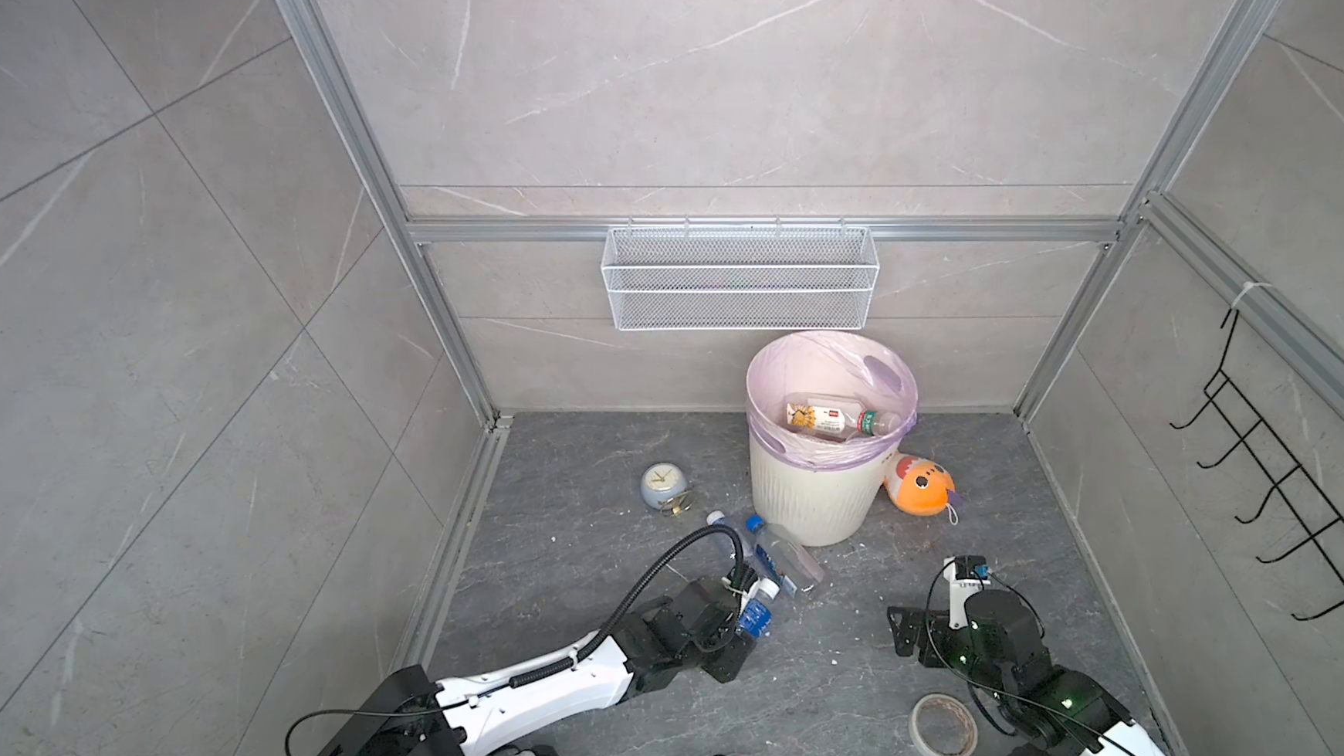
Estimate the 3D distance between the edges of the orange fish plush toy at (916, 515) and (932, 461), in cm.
10.0
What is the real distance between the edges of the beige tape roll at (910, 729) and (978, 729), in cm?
10.0
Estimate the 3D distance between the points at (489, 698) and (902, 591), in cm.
70.3
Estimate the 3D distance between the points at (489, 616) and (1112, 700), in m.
0.860
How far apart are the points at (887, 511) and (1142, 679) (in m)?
0.482
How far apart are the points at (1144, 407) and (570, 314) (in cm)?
102.4
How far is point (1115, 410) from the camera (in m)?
1.004
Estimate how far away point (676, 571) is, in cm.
98.7
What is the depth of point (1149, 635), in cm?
92.5
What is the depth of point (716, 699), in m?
0.848
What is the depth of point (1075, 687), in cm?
56.7
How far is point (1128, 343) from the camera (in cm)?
97.4
